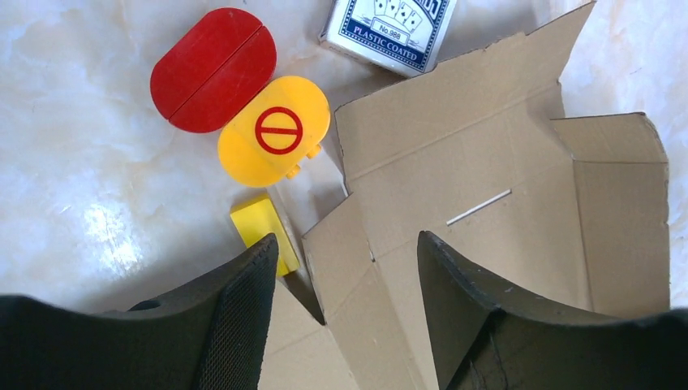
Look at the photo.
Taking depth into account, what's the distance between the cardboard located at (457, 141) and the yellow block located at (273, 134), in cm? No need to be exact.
13
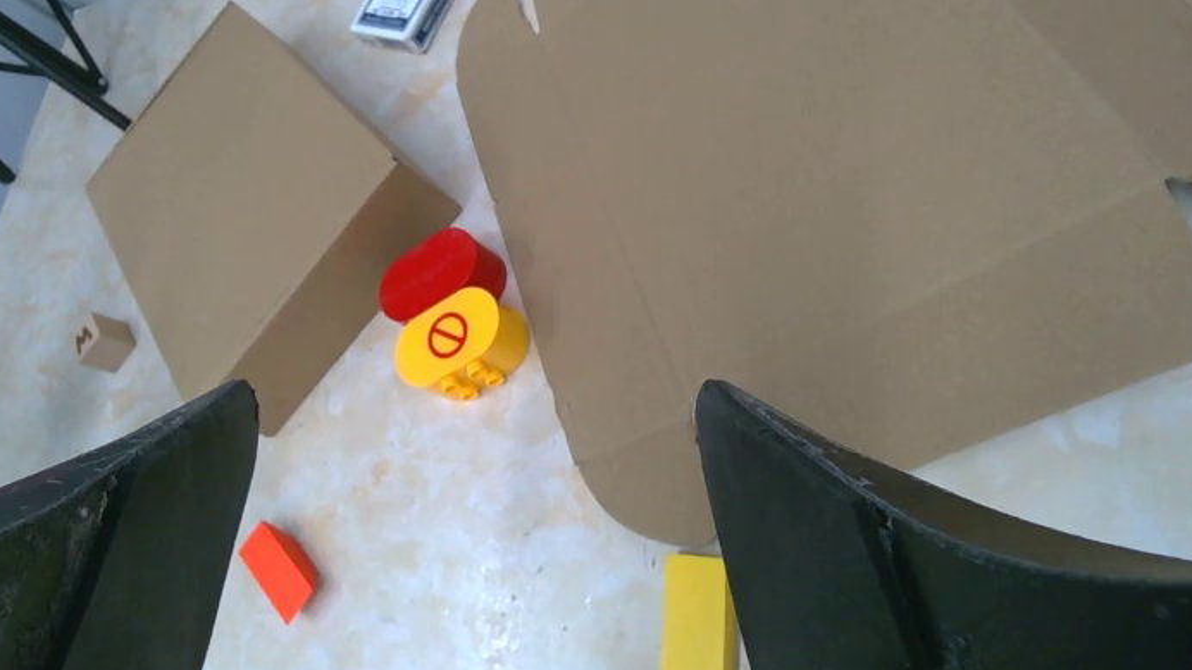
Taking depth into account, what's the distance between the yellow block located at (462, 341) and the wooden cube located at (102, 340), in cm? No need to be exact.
33
